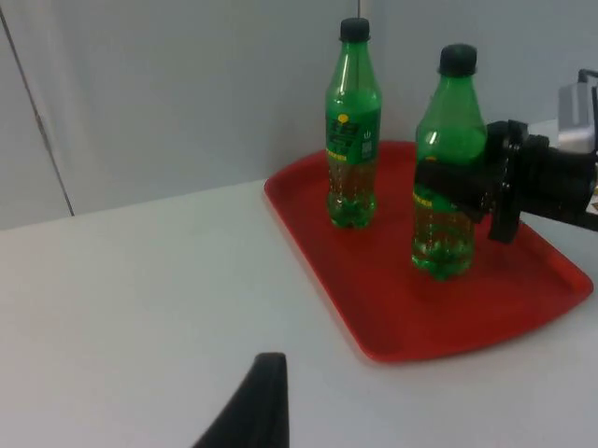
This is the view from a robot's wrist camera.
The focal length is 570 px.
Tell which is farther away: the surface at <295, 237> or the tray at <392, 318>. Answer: the surface at <295, 237>
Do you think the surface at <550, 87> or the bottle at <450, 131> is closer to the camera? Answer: Looks like the bottle at <450, 131>.
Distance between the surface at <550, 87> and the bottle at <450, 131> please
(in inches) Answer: I get 16.7in.
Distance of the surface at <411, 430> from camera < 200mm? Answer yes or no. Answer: no
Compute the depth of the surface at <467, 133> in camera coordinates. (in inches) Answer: 19.9in.
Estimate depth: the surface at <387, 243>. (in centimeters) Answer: The surface at <387, 243> sits about 66.2cm away.
